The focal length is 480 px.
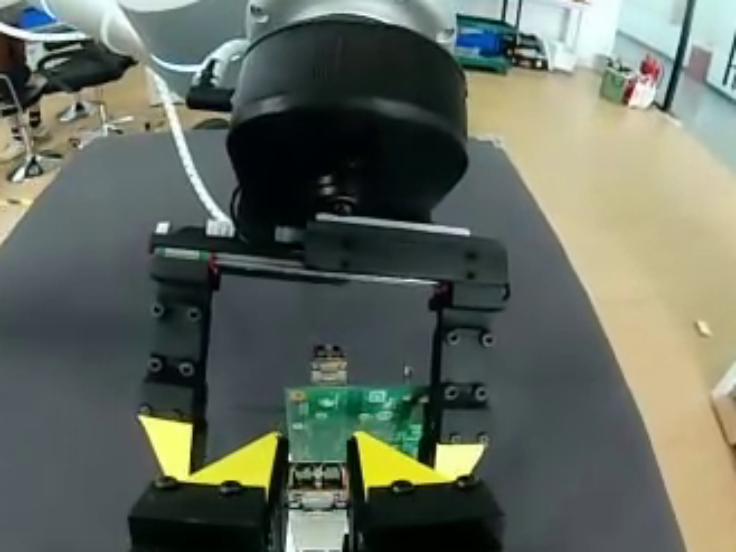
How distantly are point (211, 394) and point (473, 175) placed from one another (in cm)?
45.2

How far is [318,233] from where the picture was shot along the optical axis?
0.159 metres

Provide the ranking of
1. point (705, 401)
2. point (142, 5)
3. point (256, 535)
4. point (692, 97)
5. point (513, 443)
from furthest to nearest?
point (692, 97) → point (705, 401) → point (513, 443) → point (142, 5) → point (256, 535)

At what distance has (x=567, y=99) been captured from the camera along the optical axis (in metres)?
3.181

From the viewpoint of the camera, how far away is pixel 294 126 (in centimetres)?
10.6

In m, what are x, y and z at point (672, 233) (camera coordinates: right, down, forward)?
(1.481, -0.198, 1.946)

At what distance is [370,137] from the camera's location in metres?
0.110

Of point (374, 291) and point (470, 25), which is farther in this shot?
point (470, 25)

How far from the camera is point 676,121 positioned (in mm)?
3266

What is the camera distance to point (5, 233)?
168.6 cm

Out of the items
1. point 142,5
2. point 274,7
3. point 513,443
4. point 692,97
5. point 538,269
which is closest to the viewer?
point 274,7

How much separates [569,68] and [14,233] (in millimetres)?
4519

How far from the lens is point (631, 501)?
0.941 ft

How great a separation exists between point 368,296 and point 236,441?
0.185 meters

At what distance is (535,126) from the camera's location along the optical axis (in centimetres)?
270.6

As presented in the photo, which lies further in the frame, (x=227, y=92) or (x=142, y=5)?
(x=142, y=5)

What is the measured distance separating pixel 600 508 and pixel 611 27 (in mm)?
4870

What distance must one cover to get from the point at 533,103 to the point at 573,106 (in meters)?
0.380

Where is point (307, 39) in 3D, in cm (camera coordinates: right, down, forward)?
(-1.4, -5.7, 10.3)

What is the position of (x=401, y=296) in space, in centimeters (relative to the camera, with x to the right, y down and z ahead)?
(3.1, 1.9, 44.3)

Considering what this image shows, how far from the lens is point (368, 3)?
15.8 centimetres

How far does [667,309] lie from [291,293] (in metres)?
1.666

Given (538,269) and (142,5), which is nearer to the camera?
(142,5)
